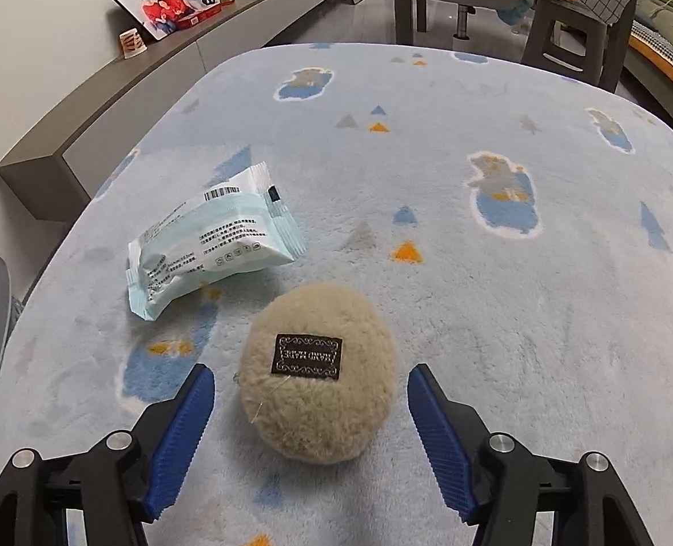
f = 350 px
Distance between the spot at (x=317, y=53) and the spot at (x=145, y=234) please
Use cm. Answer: 35 cm
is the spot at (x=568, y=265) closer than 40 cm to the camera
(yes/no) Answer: yes
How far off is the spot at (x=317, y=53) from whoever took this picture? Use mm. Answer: 398 mm
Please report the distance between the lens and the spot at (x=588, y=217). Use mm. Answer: 211 mm
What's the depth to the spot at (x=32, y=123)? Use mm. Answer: 592 mm
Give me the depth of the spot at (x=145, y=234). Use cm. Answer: 20 cm
